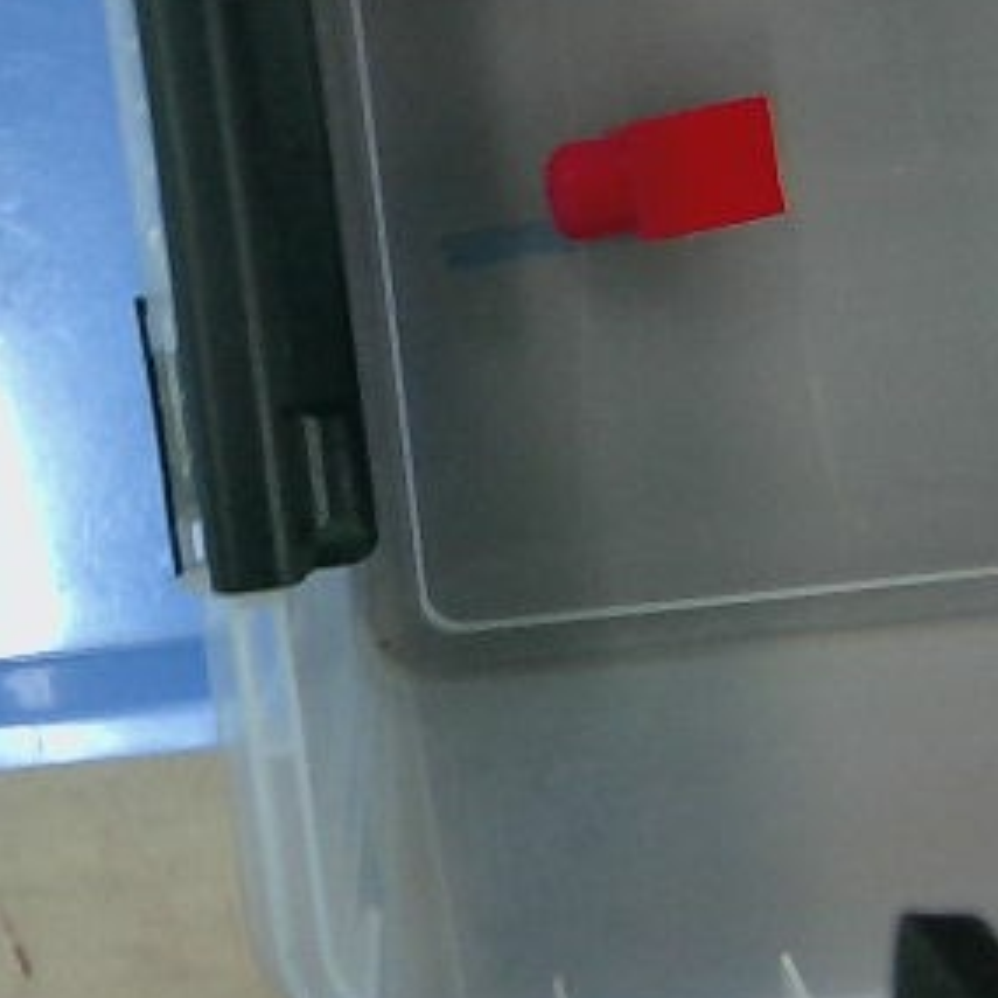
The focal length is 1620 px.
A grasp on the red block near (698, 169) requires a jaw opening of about 1.2 in.
